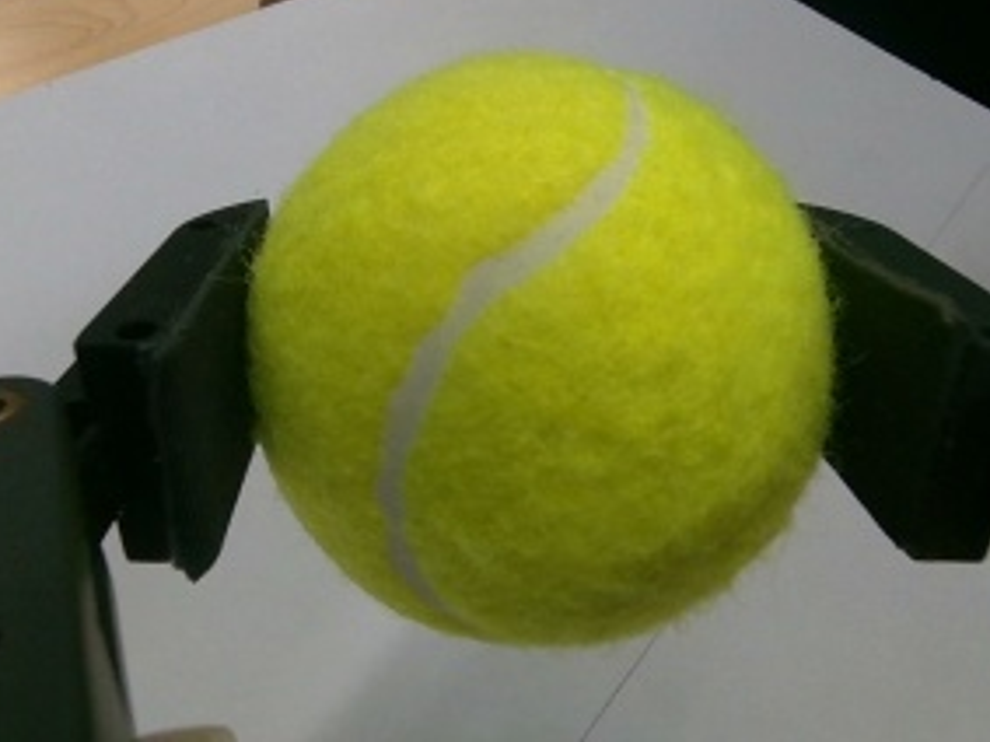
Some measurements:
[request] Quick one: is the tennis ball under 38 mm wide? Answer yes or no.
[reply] no
